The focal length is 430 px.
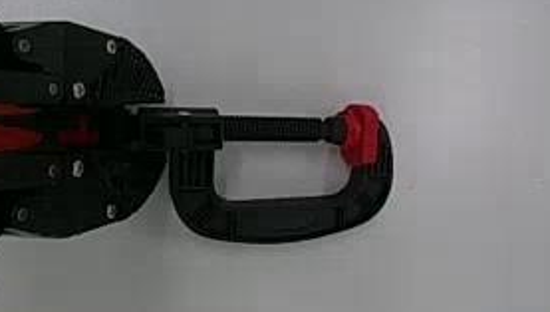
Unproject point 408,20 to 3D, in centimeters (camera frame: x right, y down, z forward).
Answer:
(7.7, -7.8, 24.0)

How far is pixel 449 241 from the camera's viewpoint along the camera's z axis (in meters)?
0.247

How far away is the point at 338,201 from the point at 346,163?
0.085 feet

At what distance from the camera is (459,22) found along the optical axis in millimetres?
249

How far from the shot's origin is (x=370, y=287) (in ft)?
0.769

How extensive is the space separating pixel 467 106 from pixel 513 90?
3.7 centimetres

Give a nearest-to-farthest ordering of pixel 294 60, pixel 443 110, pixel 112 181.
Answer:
pixel 112 181 < pixel 294 60 < pixel 443 110

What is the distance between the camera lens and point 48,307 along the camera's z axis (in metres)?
0.194

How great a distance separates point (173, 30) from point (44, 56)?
0.262 feet

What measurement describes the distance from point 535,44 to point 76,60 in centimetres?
26.6

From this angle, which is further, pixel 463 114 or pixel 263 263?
pixel 463 114

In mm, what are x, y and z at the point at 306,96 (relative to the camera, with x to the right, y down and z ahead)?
(17, -31, 224)

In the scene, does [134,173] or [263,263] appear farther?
[263,263]

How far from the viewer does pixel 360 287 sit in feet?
0.764

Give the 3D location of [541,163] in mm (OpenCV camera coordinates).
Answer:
(170, 5, 265)

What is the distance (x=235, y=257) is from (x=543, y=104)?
215 mm

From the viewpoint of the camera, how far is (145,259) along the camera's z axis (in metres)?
0.205

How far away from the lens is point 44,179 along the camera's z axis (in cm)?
14.2

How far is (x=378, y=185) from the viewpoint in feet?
0.699

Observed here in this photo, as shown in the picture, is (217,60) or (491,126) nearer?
(217,60)

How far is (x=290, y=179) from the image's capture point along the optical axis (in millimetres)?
222

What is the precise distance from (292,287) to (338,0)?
0.153 m

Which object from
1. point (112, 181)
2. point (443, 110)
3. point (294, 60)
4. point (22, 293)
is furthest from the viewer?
point (443, 110)
